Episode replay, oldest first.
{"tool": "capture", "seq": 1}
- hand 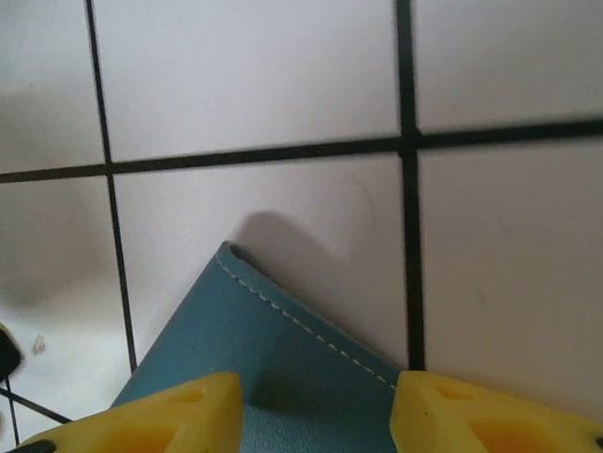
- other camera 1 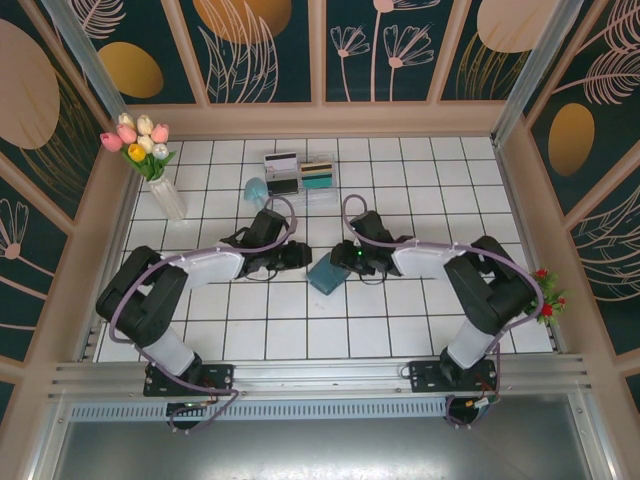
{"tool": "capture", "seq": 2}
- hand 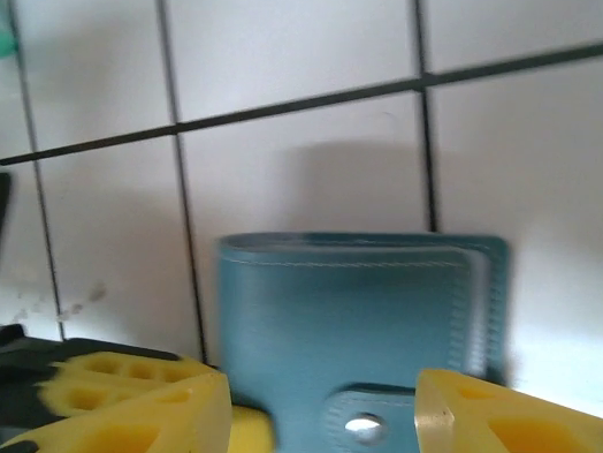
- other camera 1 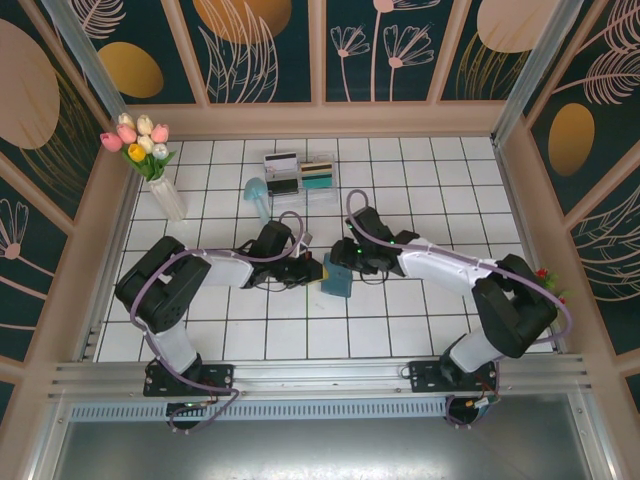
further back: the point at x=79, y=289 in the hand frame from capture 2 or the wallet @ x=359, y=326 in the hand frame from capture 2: point at x=79, y=289 in the hand frame from capture 2
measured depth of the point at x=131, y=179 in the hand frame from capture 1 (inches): 5
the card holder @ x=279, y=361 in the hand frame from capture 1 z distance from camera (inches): 4
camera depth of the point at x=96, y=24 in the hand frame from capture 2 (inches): 8
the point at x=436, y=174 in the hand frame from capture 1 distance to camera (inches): 3
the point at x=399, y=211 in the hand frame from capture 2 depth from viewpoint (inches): 6
